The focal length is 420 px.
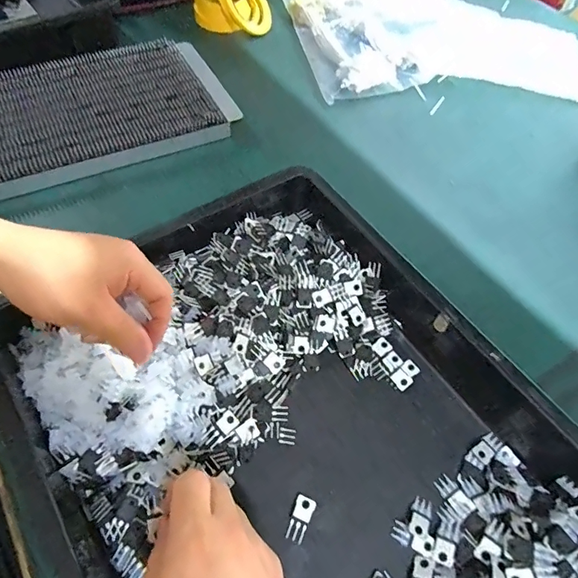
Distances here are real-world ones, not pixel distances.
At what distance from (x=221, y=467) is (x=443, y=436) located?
20.5cm

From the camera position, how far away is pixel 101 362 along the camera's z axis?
0.347 meters

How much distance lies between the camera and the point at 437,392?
423 millimetres

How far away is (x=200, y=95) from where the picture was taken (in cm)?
60.2

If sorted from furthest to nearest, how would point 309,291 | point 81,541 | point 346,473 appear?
point 309,291 > point 346,473 > point 81,541

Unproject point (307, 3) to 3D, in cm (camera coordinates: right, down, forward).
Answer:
(3.2, -53.1, 77.8)

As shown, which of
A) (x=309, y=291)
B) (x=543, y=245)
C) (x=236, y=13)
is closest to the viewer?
(x=309, y=291)

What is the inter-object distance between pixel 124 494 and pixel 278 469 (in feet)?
0.421

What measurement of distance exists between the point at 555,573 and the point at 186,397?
303 millimetres

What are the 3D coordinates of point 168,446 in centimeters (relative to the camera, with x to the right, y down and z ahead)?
(-10.2, 13.1, 34.8)

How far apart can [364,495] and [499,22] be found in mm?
946

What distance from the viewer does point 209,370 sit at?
14.76 inches

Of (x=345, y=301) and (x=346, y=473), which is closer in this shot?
(x=346, y=473)

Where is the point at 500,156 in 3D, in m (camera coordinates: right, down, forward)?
(0.337, -0.213, 0.693)

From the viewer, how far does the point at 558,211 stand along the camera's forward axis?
650 millimetres

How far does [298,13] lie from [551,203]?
0.551m

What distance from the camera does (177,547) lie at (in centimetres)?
23.3

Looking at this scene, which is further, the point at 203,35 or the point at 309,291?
the point at 203,35

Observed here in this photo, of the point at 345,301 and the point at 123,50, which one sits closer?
the point at 345,301

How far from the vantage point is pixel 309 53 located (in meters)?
0.731

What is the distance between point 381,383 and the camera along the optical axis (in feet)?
1.383

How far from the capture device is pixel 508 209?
26.37 inches

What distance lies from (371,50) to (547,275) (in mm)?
436
